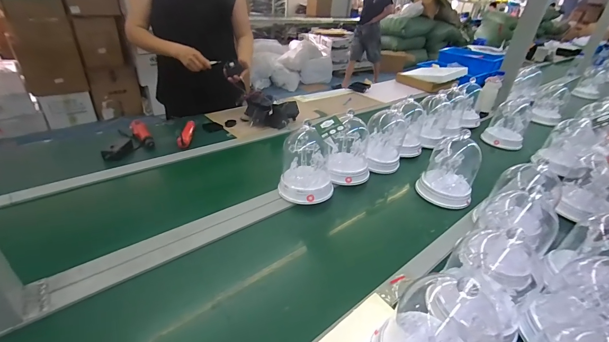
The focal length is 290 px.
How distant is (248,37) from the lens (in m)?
1.335

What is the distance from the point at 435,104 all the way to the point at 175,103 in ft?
3.649

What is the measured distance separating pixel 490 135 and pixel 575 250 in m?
0.741

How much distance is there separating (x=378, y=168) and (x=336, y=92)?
815mm

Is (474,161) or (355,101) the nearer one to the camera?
(474,161)

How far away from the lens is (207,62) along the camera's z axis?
42.99 inches

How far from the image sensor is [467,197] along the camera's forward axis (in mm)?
825

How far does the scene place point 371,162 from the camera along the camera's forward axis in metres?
0.929

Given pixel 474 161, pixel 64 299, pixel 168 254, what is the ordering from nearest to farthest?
pixel 64 299 < pixel 168 254 < pixel 474 161

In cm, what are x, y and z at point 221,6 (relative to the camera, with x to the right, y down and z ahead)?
(-34.5, -68.4, 122.0)

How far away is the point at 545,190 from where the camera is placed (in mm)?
702

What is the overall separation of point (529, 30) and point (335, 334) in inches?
63.13

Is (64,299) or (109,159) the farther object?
(109,159)

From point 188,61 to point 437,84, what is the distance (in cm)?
144.9

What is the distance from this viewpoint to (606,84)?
202.4 centimetres

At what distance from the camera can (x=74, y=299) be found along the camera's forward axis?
534 millimetres

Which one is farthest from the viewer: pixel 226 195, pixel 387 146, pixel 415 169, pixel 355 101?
pixel 355 101

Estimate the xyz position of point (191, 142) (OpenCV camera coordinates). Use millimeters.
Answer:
(-392, -100, 1017)

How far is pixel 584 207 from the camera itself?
31.47 inches

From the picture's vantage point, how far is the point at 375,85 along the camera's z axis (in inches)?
75.44

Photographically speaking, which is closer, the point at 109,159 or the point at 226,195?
the point at 109,159

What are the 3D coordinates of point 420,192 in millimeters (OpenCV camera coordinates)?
(347, 64, 875)

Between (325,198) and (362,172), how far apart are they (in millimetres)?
170
